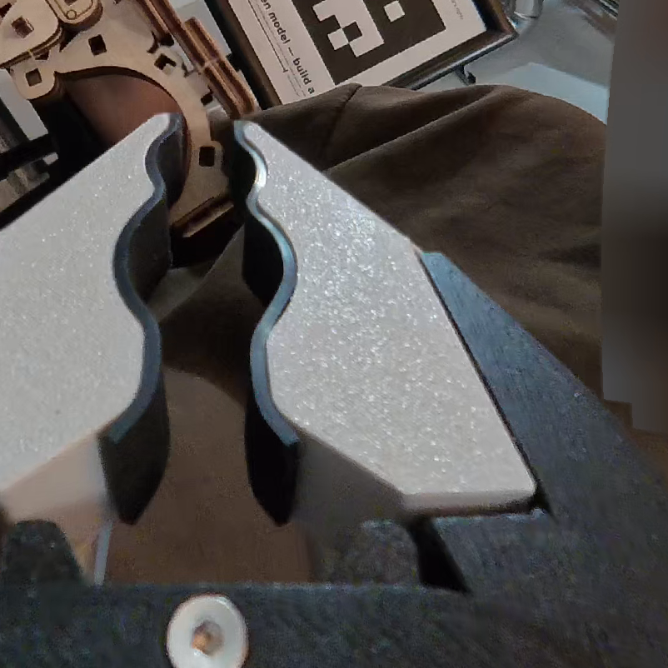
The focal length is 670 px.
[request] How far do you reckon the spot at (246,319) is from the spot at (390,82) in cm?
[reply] 52.3 cm.
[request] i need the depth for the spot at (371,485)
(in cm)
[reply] 7.2 cm.
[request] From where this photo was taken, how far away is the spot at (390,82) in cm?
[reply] 75.5 cm.
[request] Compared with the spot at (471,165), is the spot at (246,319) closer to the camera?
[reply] Yes.
